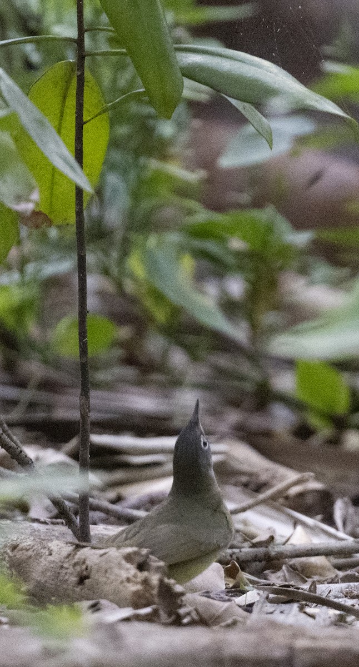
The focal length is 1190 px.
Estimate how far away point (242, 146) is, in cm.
117.0
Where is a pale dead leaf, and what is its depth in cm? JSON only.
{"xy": [215, 610], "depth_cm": 61.6}
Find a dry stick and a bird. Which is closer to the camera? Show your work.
Dry stick: pixel (108, 507), depth ≈ 77.3 cm
Bird: pixel (185, 512), depth ≈ 67.3 cm
Comparison: 67.3 < 77.3
Answer: bird
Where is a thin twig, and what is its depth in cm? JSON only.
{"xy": [273, 492], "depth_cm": 82.8}
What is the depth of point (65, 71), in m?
0.664
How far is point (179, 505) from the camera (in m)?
0.677
